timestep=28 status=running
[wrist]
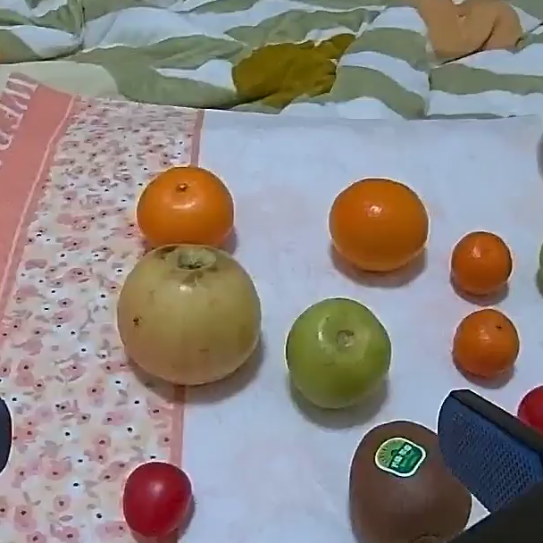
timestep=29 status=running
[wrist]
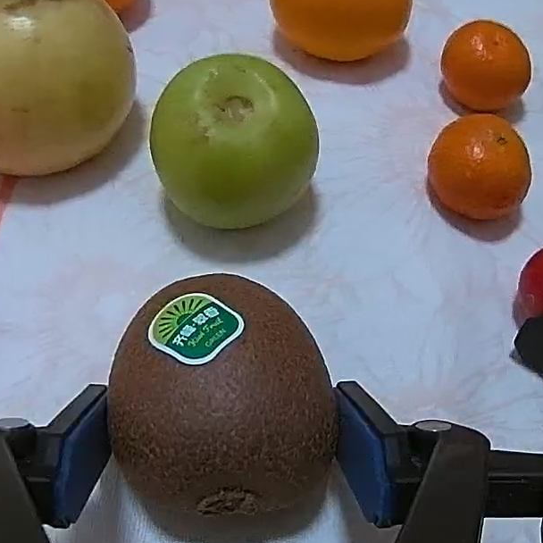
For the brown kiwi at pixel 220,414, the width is 48 mm.
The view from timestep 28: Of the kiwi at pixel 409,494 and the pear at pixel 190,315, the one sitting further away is the pear.
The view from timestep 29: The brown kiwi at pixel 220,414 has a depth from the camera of 129 mm.
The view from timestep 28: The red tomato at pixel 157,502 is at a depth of 273 mm.
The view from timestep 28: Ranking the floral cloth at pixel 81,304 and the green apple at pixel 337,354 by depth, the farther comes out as the floral cloth.
